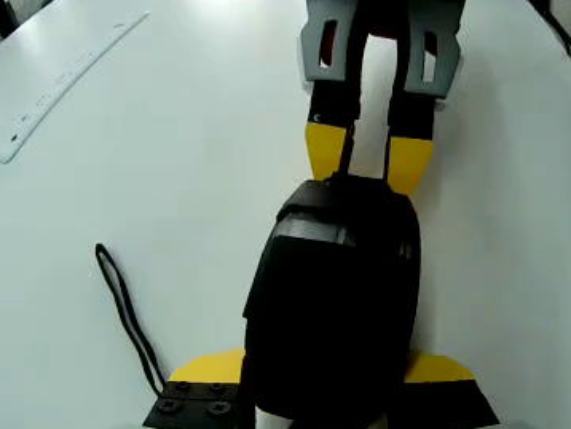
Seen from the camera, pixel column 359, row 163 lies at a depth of two hundred nine millimetres.
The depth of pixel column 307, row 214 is ninety millimetres.
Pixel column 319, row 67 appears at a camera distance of one hundred sixty-three millimetres.
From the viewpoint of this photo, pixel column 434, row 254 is one hundred sixty-nine millimetres away.
